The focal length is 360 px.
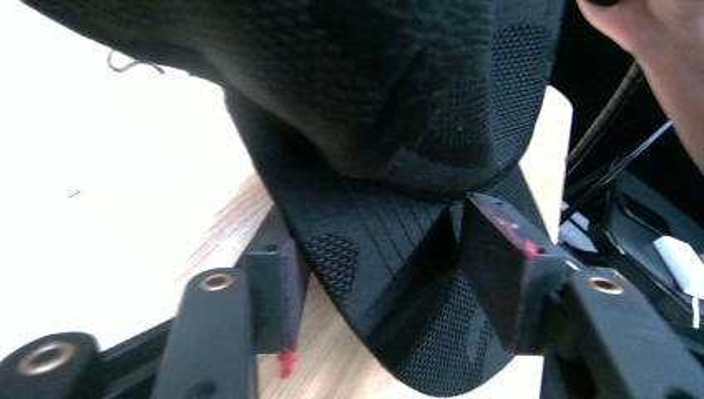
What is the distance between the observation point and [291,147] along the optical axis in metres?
0.10

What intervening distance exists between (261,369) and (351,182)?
98 mm

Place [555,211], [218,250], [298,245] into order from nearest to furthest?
[298,245] < [218,250] < [555,211]

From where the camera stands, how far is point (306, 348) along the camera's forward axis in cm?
16.6

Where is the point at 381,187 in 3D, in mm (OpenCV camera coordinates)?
(9, -4, 109)

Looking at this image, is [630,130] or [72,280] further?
[630,130]

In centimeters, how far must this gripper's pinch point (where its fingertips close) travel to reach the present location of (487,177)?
3.9

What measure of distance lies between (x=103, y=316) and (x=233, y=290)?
0.11m

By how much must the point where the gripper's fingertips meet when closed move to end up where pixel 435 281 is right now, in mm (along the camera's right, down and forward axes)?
(17, 20, 2)

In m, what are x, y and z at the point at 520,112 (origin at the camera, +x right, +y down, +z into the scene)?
(0.058, -0.030, 0.122)

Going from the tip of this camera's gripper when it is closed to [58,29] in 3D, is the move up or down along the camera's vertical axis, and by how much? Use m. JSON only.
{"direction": "up", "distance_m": 0.096}

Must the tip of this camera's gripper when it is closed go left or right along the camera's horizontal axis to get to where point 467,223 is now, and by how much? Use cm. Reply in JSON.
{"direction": "right", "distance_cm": 2.0}

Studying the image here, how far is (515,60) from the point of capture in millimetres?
114

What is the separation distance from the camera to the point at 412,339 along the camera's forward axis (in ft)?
0.38

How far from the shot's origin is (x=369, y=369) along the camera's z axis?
174 millimetres

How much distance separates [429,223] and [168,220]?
0.418 feet

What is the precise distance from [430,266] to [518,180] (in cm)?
4.8

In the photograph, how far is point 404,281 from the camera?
0.11 meters

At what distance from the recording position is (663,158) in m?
0.92

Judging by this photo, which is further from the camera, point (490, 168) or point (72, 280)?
point (72, 280)

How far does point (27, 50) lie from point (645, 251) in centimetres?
102.9

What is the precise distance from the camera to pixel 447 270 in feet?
0.36

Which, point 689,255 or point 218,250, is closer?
point 218,250

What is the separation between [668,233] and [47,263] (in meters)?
1.15

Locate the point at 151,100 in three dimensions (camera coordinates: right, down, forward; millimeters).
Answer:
(-115, -57, 206)

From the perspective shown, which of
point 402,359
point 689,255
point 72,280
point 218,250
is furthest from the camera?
point 689,255

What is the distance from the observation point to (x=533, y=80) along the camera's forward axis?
0.12 m
